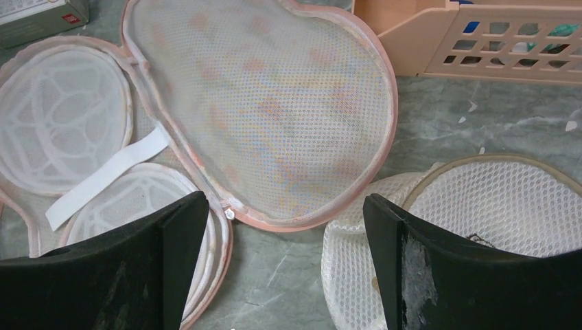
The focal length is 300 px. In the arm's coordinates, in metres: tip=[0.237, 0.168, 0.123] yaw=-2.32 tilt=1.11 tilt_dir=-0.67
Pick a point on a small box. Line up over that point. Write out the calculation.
Small box: at (33, 18)
Spot straight below the gripper: (305, 213)
Error right in the image ≈ -0.293 m
Error up in the image ≈ 0.207 m
Image right, in the arm's axes = (cos(yaw), sin(yaw)) = (cos(-2.32), sin(-2.32)) = (-0.681, -0.732)
Image up, in the arm's axes = (-sin(yaw), cos(yaw)) = (0.732, -0.681)
Move = error right × image right + error up × image up = -0.293 × (-0.681, -0.732) + 0.207 × (0.732, -0.681) = (0.351, 0.074) m
New position = tip + move = (0.237, 0.168) + (0.351, 0.074) = (0.588, 0.242) m
Length of the move = √(0.351² + 0.074²) = 0.359 m
Already lined up (within 0.02 m)? 0.359 ≥ 0.02, so no
